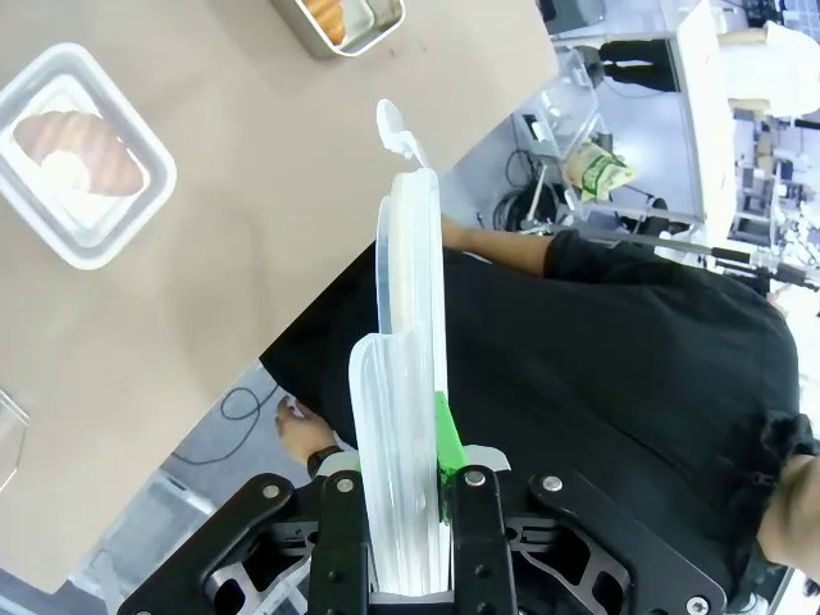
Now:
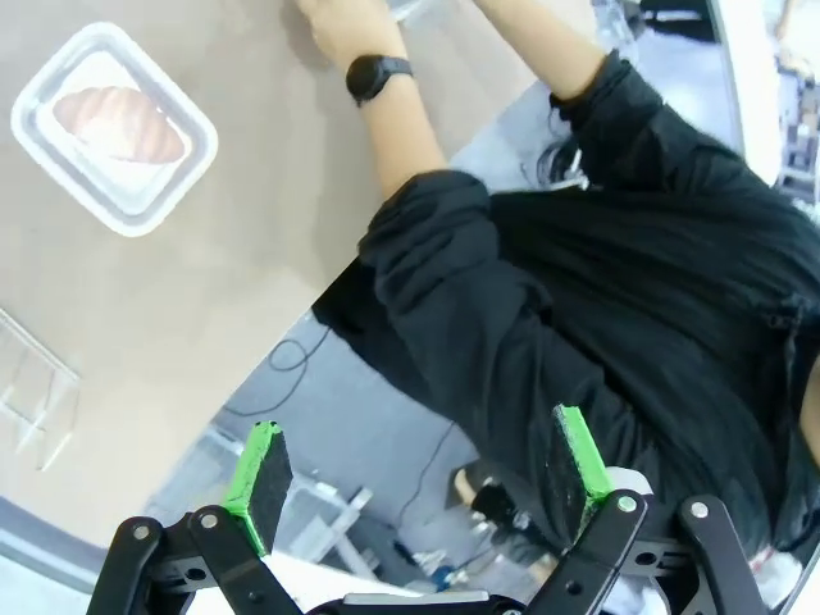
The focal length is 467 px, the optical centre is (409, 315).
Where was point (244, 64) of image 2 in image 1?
[207, 99]
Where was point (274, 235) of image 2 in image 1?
[230, 277]
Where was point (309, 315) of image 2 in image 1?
[260, 364]
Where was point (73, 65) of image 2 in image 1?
[38, 86]
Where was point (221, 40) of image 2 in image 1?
[186, 72]
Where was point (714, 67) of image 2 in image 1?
[672, 115]
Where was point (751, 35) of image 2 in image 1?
[709, 82]
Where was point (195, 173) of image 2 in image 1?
[152, 208]
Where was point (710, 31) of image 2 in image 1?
[670, 80]
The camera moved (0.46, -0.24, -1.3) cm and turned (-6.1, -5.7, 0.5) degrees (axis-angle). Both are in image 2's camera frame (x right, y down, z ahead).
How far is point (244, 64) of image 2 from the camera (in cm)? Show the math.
In image 1: (207, 99)
Lens distortion: too large to triangulate
Depth ≈ 42.6 cm
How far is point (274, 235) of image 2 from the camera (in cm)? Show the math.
In image 1: (230, 277)
Lens distortion: too large to triangulate
Depth ≈ 51.1 cm
